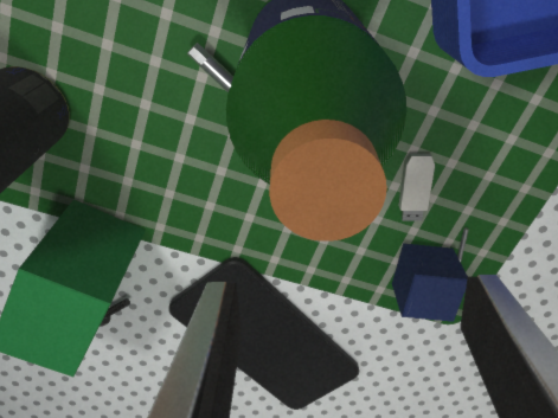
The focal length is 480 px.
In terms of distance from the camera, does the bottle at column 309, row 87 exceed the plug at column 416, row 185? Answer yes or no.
No
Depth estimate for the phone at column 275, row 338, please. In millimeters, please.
Around 393mm.
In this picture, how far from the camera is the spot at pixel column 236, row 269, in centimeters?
Somewhere near 35.8cm.
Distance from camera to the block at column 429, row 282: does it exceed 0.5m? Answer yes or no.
No
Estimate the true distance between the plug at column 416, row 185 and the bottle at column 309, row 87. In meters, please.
About 0.201m apart.
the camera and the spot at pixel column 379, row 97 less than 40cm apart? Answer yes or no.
Yes
